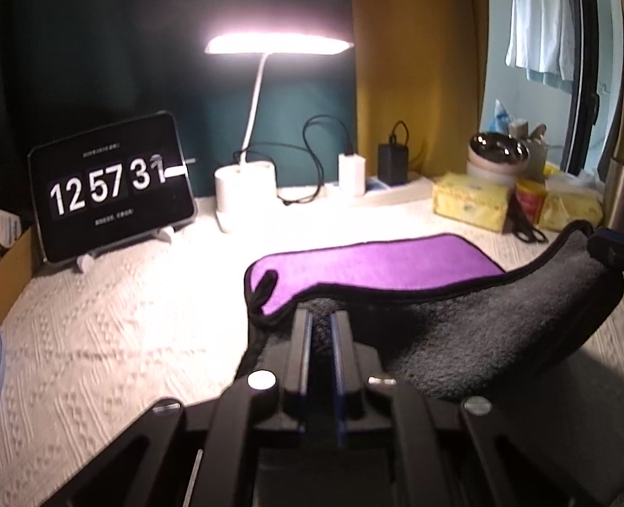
what depth is the towel located at (386,267) at
Reply in plain English.
The towel located at (386,267) sits 34.5 centimetres from the camera.
Report the depth value at the worktop located at (108,322). Reply in plain English.
The worktop located at (108,322) is at a depth of 26.7 centimetres.
Along the viewing direction, how far away is the surface at (470,82)? Reply in plain English.
Measured from the camera, the surface at (470,82) is 45.5 centimetres away.
What's the z-distance of the surface at (384,49) from the camera? Reply in plain English.
The surface at (384,49) is at a depth of 42.3 centimetres.
From the camera, how far is the surface at (382,245)? Reply in plain English.
From the viewpoint of this photo, the surface at (382,245) is 38.5 centimetres away.
Estimate the distance that separates the surface at (379,327) and the surface at (384,49). Reply in plain English.
A straight line from the surface at (379,327) to the surface at (384,49) would be 47.9 centimetres long.
Depth estimate for the surface at (77,247), please. Reply in plain English.
The estimated depth of the surface at (77,247) from the camera is 34.1 centimetres.
please estimate depth for the surface at (363,43)
Reply in plain English.
The depth of the surface at (363,43) is 41.3 centimetres.
